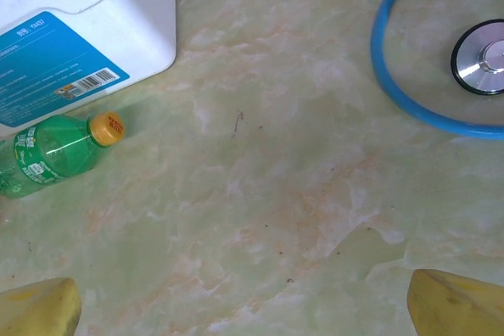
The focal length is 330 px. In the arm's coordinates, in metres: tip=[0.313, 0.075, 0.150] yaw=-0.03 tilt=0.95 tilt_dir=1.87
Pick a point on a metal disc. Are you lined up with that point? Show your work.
Metal disc: at (478, 56)
Going straight down, the gripper lands at: (333, 304)
Gap right in the image: about 0.113 m
Gap up in the image: about 0.138 m
Image right, in the arm's axes = (cos(yaw), sin(yaw)) = (cos(-0.03), sin(-0.03)) = (1.000, -0.030)
Image up, in the arm's axes = (-sin(yaw), cos(yaw)) = (0.030, 1.000)
Move = gap right * image right + gap up * image up = 0.113 * (1.000, -0.030) + 0.138 * (0.030, 1.000) = (0.117, 0.135) m
Target = tip + move = (0.313, 0.075) + (0.117, 0.135) = (0.430, 0.210) m
Length of the move = sqrt(0.117^2 + 0.135^2) = 0.179 m
Lined up (within 0.02 m)? 0.179 >= 0.02, so no
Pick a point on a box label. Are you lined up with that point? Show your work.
Box label: at (39, 67)
Going straight down, the gripper lands at: (333, 304)
Gap right in the image: about -0.229 m
Gap up in the image: about 0.210 m
Image right, in the arm's axes = (cos(yaw), sin(yaw)) = (cos(-0.03), sin(-0.03)) = (1.000, -0.030)
Image up, in the arm's axes = (-sin(yaw), cos(yaw)) = (0.030, 1.000)
Move = gap right * image right + gap up * image up = -0.229 * (1.000, -0.030) + 0.210 * (0.030, 1.000) = (-0.223, 0.217) m
Target = tip + move = (0.313, 0.075) + (-0.223, 0.217) = (0.090, 0.292) m
Length of the move = sqrt((-0.223)^2 + 0.217^2) = 0.311 m
Lined up (within 0.02 m)? 0.311 >= 0.02, so no
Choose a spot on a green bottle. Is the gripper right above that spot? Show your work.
Green bottle: at (63, 147)
Going straight down, the gripper lands at: (333, 304)
Gap right in the image: about -0.215 m
Gap up in the image: about 0.138 m
Image right, in the arm's axes = (cos(yaw), sin(yaw)) = (cos(-0.03), sin(-0.03)) = (1.000, -0.030)
Image up, in the arm's axes = (-sin(yaw), cos(yaw)) = (0.030, 1.000)
Move = gap right * image right + gap up * image up = -0.215 * (1.000, -0.030) + 0.138 * (0.030, 1.000) = (-0.211, 0.144) m
Target = tip + move = (0.313, 0.075) + (-0.211, 0.144) = (0.102, 0.219) m
Length of the move = sqrt((-0.211)^2 + 0.144^2) = 0.255 m
Lined up (within 0.02 m)? 0.255 >= 0.02, so no
